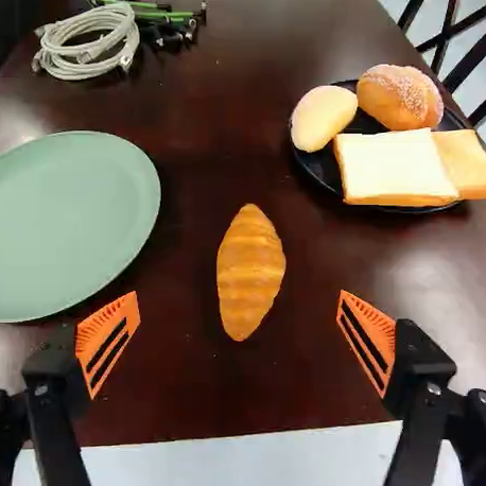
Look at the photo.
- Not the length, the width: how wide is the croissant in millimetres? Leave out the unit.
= 64
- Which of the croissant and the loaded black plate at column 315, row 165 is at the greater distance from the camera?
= loaded black plate
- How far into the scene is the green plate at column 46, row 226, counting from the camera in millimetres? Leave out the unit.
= 295
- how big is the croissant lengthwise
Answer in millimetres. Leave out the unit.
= 133
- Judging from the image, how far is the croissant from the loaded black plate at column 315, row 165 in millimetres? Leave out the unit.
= 189
